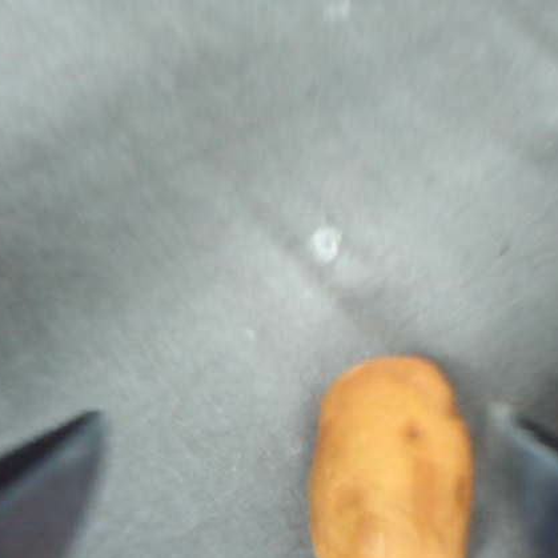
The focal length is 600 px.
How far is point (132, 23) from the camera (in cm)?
31.4
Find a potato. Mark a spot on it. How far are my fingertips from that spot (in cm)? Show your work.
Where the fingertips would meet: at (309, 422), depth ~ 13.4 cm
Potato: at (389, 481), depth ~ 20.7 cm
Forward = object depth - fingertip depth = 20.7 - 13.4 = 7.3 cm
Right of the fingertips ~ 2.8 cm
Down from the fingertips ~ 3.4 cm
Straight-line distance = sqrt(forward**2 + right**2 + down**2) = sqrt(7.3**2 + 2.8**2 + 3.4**2) = 8.5 cm
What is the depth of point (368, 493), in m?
0.208
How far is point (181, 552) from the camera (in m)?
0.243
